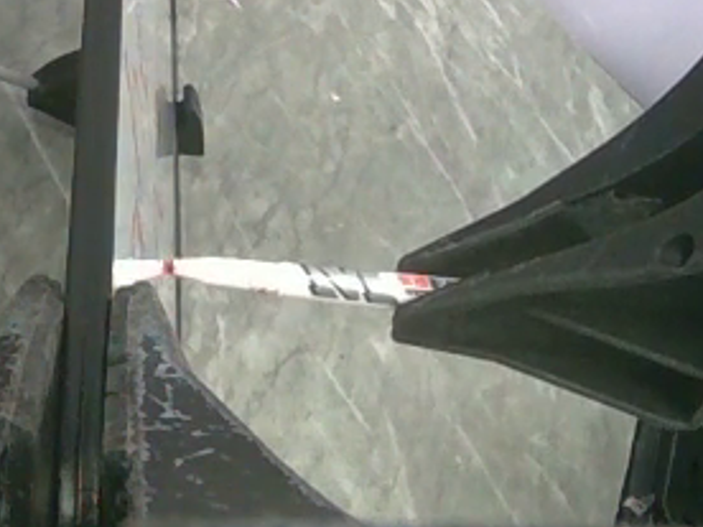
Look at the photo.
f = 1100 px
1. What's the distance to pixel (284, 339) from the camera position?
16.9 inches
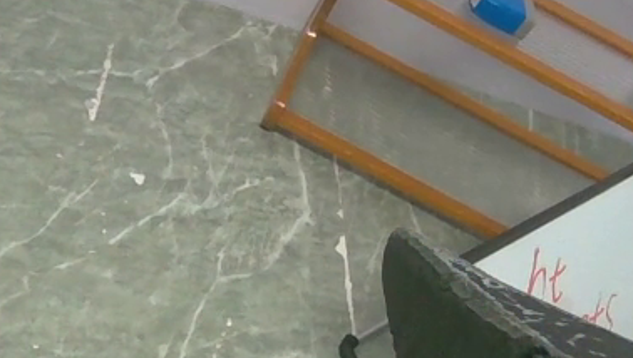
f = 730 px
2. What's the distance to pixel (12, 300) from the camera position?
17.4 inches
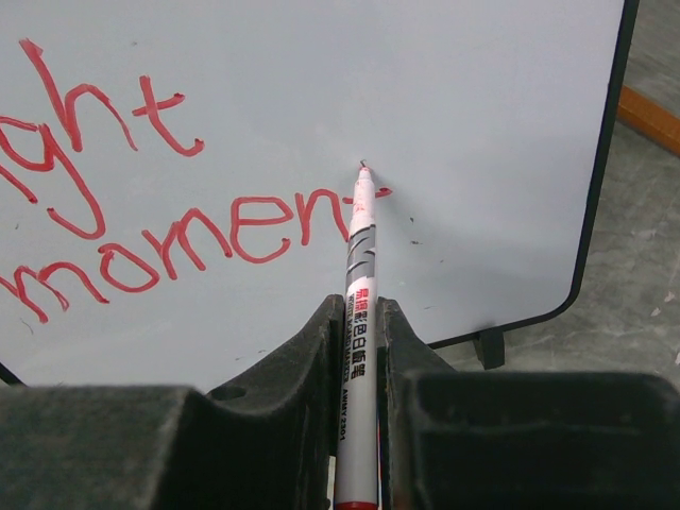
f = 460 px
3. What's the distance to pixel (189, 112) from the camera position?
6.5 inches
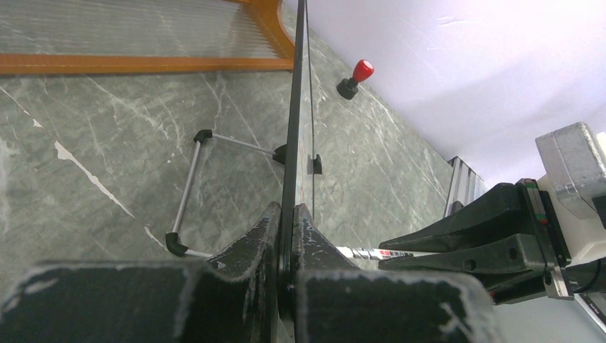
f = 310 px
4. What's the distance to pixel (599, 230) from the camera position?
6.6 inches
